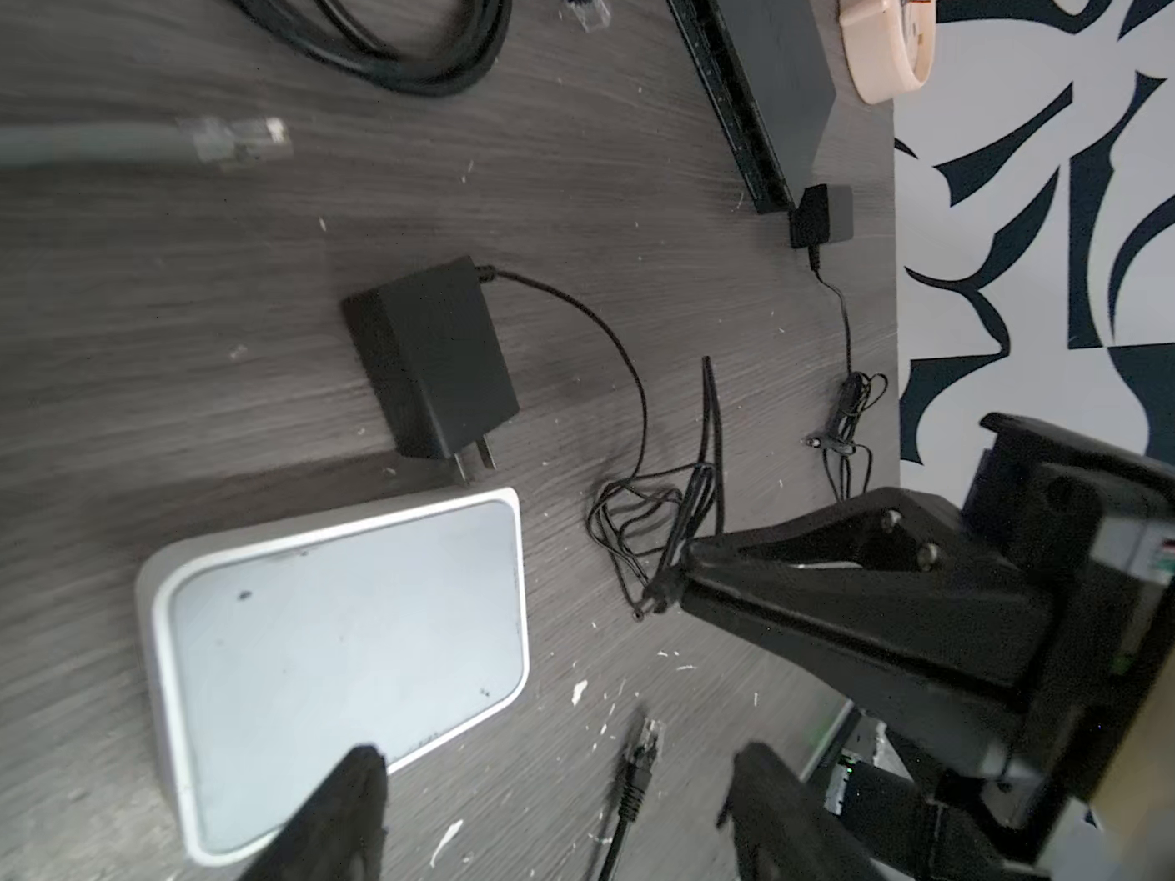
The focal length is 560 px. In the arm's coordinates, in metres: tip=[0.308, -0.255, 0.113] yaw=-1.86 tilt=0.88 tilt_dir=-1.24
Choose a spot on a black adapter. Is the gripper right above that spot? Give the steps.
Black adapter: at (425, 338)
Where the gripper would land: (344, 667)
Error right in the image ≈ 0.021 m
Error up in the image ≈ 0.083 m
Image right, in the arm's axes = (cos(yaw), sin(yaw)) = (cos(-1.86), sin(-1.86)) = (-0.285, -0.958)
Image up, in the arm's axes = (-sin(yaw), cos(yaw)) = (0.958, -0.285)
Move = error right × image right + error up × image up = 0.021 × (-0.285, -0.958) + 0.083 × (0.958, -0.285) = (0.074, -0.044) m
Goal = tip + move = (0.308, -0.255) + (0.074, -0.044) = (0.382, -0.299) m
Length of the move = √(0.074² + (-0.044)²) = 0.086 m
Lined up (within 0.02 m)? 0.086 ≥ 0.02, so no
